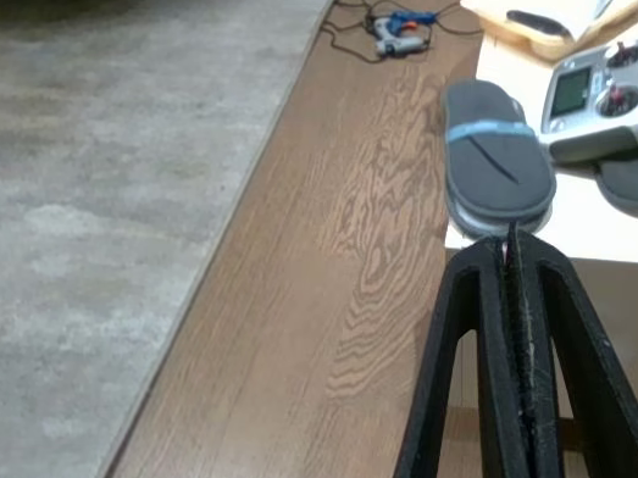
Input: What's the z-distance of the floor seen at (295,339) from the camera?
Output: 1.26 m
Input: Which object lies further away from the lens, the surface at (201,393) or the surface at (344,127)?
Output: the surface at (344,127)
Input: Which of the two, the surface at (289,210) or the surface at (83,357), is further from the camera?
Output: the surface at (289,210)
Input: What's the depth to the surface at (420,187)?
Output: 1.50 m
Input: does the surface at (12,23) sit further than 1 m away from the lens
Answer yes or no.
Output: yes
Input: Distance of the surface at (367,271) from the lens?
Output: 1.35 m
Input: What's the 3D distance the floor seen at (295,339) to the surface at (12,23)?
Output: 1.29 m
